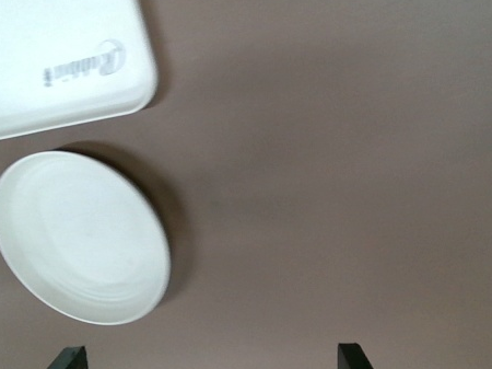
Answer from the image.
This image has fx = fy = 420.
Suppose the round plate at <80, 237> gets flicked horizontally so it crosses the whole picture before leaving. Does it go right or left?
right
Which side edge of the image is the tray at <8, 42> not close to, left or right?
right
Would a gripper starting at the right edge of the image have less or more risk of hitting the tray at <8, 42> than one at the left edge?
less
